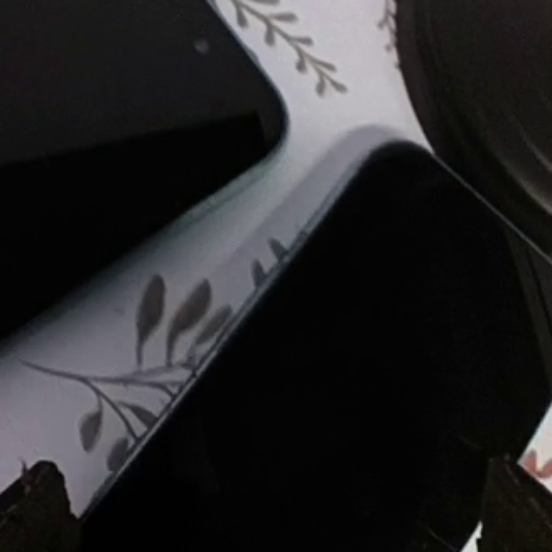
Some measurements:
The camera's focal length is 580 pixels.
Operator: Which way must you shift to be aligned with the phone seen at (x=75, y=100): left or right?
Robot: Left
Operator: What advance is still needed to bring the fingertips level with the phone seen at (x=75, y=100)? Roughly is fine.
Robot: 0.04 metres
